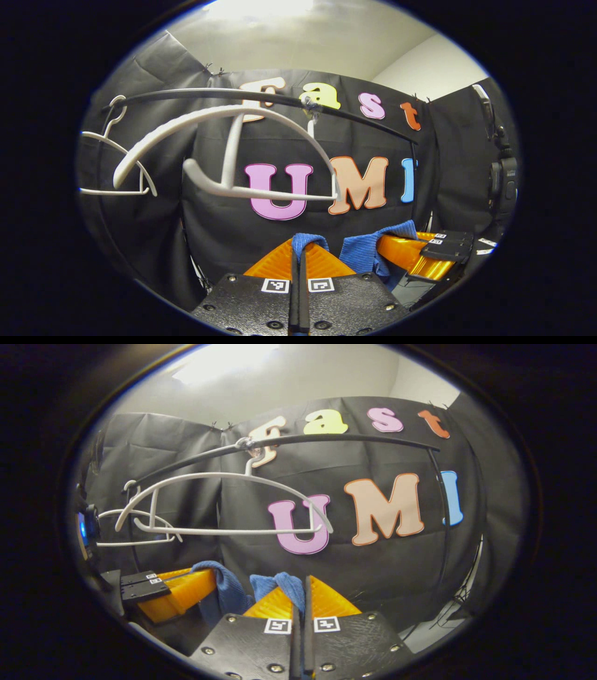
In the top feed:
**Question:** In terms of distance from the camera, by what margin does the rail located at x=261, y=94 exceed the point at x=294, y=274?
**Answer:** 110 mm.

**Question:** What is the depth value of the blue garment located at x=363, y=249?
**Answer:** 141 mm.

**Question:** How far back from the point at x=181, y=213 is the point at x=422, y=189 along the optical axis?
**Answer:** 125 mm.

**Question:** Can you tell me whether the point at x=290, y=157 or the point at x=399, y=137 is closer to the camera?
**Answer:** The point at x=399, y=137.

**Question:** Depth to the point at x=346, y=184, please.
**Answer:** 638 mm.

**Question:** Not the pixel distance, the real one: how far is the blue garment located at x=363, y=249 from the rail located at x=261, y=94?
**Answer:** 270 mm.

**Question:** What depth does the camera see the point at x=228, y=122 at?
**Answer:** 655 mm.

**Question:** Give an estimate of the distance between the point at x=181, y=213 and the point at x=346, y=184.
**Answer:** 797 mm.

